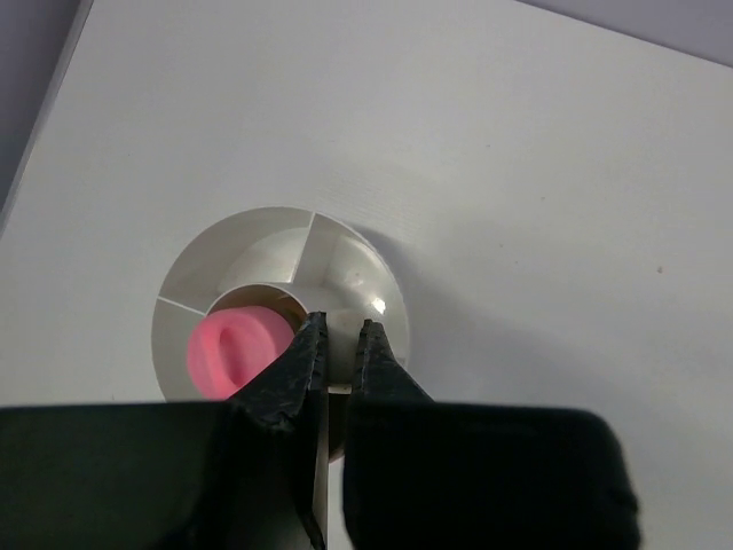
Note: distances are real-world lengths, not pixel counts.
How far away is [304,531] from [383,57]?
33.6 centimetres

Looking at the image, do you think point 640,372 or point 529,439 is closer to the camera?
point 529,439

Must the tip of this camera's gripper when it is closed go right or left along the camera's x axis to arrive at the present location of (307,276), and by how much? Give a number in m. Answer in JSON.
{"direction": "left", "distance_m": 0.031}

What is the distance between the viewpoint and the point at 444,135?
1.081 ft

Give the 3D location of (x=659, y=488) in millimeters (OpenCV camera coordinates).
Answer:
(198, 142, 301)

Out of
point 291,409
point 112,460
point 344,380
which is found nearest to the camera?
point 112,460

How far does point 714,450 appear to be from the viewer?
29.7 cm

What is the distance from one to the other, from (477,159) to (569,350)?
150mm

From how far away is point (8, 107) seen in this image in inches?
15.55

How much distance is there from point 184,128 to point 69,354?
0.684 feet

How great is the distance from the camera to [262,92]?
35.1 centimetres

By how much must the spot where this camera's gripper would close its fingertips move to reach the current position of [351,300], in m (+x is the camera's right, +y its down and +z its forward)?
(-0.005, -0.002, 0.158)

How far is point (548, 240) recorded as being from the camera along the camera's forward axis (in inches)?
12.48

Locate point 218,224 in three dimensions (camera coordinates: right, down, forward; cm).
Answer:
(-8.4, -3.1, 25.4)

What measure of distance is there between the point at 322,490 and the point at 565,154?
30.0cm

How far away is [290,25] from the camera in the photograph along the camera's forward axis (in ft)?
1.147

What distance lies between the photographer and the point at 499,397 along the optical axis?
12.52 inches

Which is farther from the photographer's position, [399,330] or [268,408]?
[399,330]

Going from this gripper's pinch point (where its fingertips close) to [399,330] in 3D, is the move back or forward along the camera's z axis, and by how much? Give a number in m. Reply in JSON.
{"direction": "forward", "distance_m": 0.152}

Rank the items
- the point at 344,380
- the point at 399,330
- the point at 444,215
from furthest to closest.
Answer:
1. the point at 444,215
2. the point at 399,330
3. the point at 344,380

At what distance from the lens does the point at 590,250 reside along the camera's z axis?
1.025 ft

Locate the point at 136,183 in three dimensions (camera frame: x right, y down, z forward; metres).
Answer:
(-0.187, -0.078, 0.364)

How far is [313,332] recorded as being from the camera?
0.127 metres

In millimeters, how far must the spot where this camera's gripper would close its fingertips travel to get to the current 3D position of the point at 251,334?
57

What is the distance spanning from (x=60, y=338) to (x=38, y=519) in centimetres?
41.4

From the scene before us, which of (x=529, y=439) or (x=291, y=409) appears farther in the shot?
(x=291, y=409)

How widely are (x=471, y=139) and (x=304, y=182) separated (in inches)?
5.05
